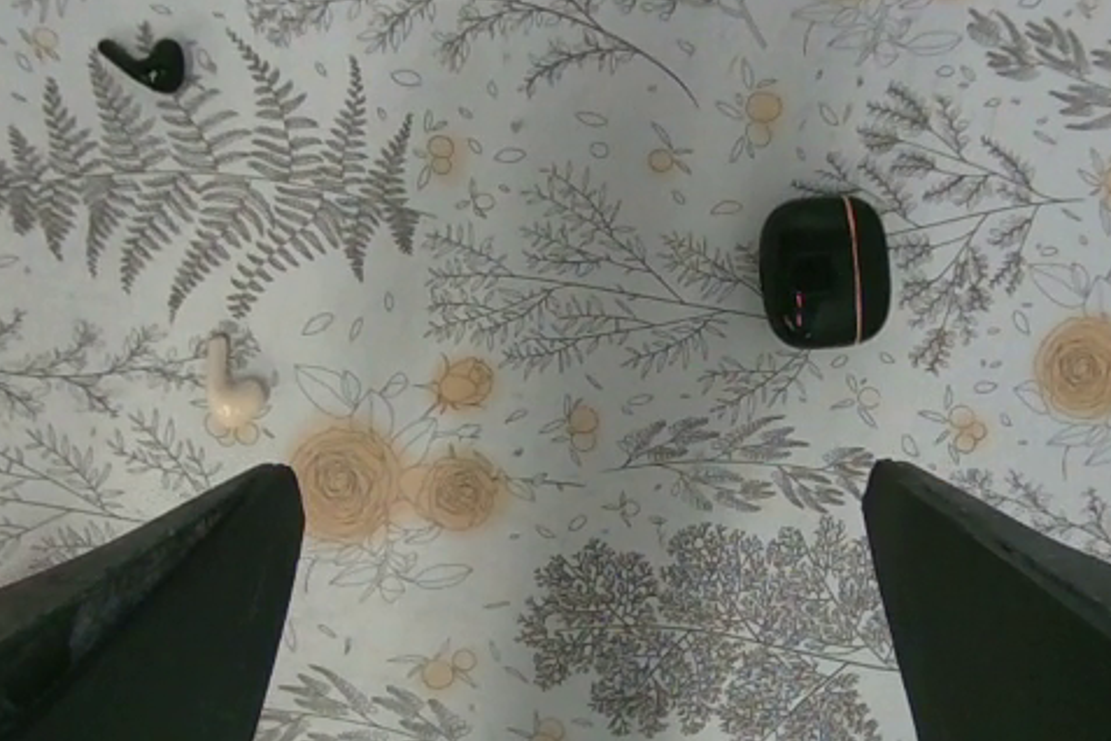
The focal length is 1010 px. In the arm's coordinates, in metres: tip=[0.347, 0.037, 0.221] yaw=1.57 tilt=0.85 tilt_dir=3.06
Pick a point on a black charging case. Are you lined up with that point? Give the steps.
Black charging case: at (821, 271)
Where the gripper would land, going straight down: (537, 397)
Gap right in the image ≈ 0.097 m
Gap up in the image ≈ 0.043 m
Image right, in the arm's axes = (cos(yaw), sin(yaw)) = (cos(1.57), sin(1.57)) = (0.001, 1.000)
Image up, in the arm's axes = (-sin(yaw), cos(yaw)) = (-1.000, 0.001)
Move = gap right × image right + gap up × image up = 0.097 × (0.001, 1.000) + 0.043 × (-1.000, 0.001) = (-0.043, 0.097) m
New position = tip + move = (0.347, 0.037) + (-0.043, 0.097) = (0.304, 0.134) m
Length of the move = √((-0.043)² + 0.097²) = 0.106 m
Lined up (within 0.02 m)? 0.106 ≥ 0.02, so no
